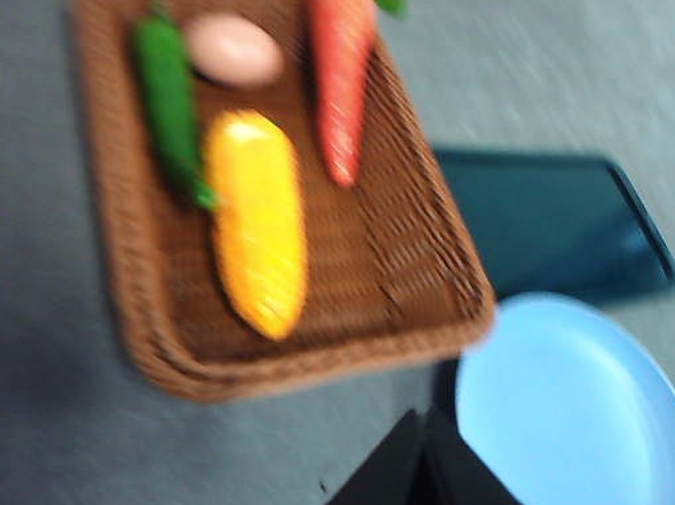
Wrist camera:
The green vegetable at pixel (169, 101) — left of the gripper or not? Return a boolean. True
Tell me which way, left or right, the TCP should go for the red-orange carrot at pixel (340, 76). Left.
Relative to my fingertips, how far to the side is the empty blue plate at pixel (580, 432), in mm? 108 millimetres to the right.
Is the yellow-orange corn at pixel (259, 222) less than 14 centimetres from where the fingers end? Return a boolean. False
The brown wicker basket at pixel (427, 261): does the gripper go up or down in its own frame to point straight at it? Down.
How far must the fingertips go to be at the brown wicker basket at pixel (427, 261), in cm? 25.9 centimetres.
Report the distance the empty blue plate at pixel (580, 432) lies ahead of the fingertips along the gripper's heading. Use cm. 25.2 centimetres.
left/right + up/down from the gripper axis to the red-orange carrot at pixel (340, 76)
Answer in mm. 58 millimetres to the left, 57 millimetres up.
